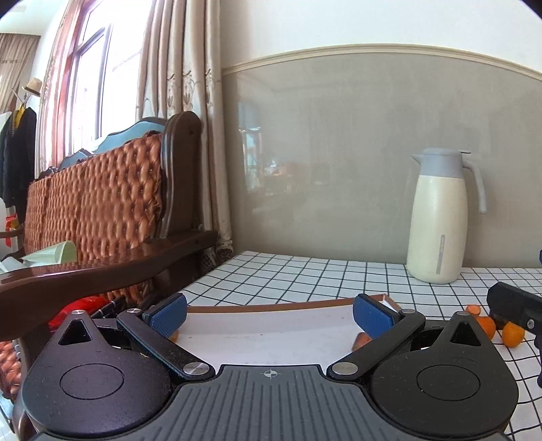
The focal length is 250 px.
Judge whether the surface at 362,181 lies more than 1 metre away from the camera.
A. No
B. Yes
A
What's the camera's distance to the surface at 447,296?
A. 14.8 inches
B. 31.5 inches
A
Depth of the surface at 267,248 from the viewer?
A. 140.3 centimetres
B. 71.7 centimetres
B
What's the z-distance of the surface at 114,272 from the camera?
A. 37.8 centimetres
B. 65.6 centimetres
A
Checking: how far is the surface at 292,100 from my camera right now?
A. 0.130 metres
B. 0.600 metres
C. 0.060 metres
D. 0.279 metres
B
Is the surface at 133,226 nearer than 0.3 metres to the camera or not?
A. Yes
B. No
B
